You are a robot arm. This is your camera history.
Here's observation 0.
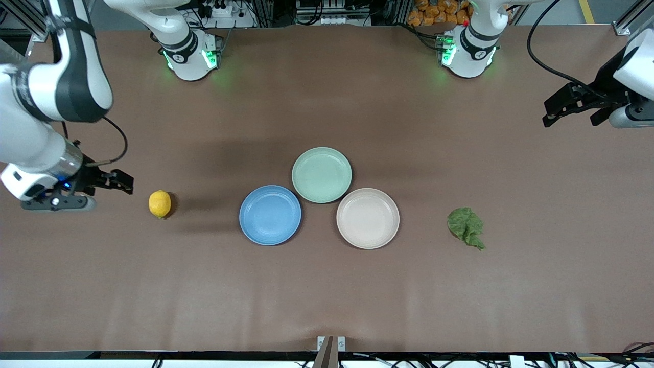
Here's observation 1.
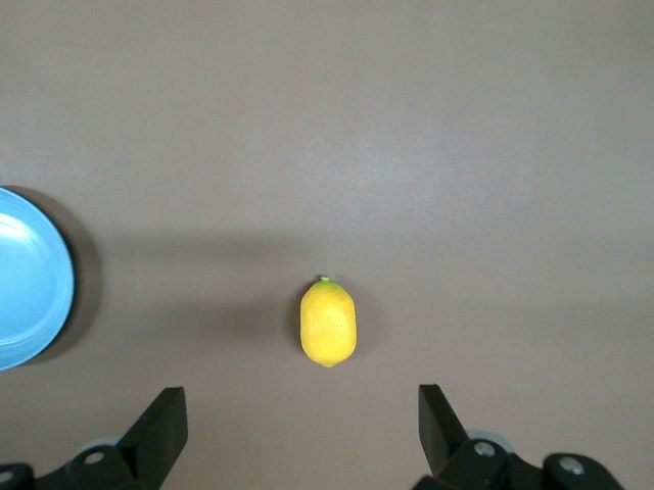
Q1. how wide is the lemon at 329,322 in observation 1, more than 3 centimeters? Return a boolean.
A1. true

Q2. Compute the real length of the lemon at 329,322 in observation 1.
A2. 9.0 centimeters

